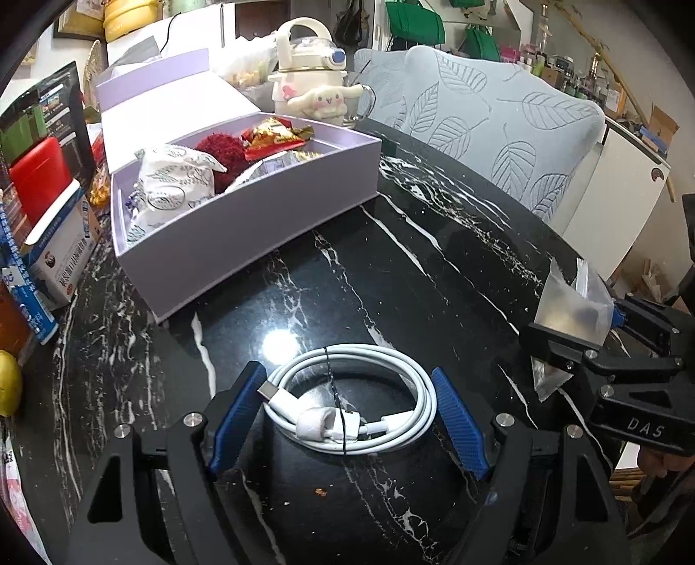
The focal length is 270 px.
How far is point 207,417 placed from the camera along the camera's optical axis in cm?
7.4

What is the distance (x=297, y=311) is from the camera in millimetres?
158

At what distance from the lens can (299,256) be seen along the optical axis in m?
0.188

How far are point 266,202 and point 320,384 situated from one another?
0.386ft

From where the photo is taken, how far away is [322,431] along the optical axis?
3.69 inches

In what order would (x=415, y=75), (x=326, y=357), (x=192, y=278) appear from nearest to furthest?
(x=326, y=357), (x=192, y=278), (x=415, y=75)

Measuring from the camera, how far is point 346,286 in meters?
0.171

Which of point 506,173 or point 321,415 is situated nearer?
point 321,415

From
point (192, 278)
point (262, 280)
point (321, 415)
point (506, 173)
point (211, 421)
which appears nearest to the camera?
point (211, 421)

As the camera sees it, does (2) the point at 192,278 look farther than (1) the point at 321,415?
Yes

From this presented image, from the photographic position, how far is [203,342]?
0.461ft

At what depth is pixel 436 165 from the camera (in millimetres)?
316

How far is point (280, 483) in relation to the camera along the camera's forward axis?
0.095 meters

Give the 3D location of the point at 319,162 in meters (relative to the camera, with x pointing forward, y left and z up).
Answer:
(0.173, 0.019, 0.094)

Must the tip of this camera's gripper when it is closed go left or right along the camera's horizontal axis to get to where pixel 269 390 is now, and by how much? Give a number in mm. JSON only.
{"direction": "left", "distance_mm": 31}

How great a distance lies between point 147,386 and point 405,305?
16.7 cm

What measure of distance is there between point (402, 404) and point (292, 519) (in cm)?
7.8

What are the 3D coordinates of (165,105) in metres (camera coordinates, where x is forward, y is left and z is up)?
(0.256, 0.273, 0.285)

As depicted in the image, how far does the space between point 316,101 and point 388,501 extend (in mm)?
360

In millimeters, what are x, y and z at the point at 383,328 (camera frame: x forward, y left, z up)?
(152, -22, -20)

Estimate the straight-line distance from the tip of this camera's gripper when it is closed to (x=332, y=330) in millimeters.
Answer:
25

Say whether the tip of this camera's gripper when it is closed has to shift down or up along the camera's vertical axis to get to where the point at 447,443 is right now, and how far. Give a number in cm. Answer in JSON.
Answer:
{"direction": "down", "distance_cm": 3.8}

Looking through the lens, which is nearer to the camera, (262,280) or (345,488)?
(345,488)

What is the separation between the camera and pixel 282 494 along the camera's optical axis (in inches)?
3.62

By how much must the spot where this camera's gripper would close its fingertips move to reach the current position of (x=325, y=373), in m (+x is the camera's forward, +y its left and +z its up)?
(0.002, 0.010, -0.006)

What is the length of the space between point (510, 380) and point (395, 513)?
0.320 feet

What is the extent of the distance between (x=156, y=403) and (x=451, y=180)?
1.167 ft
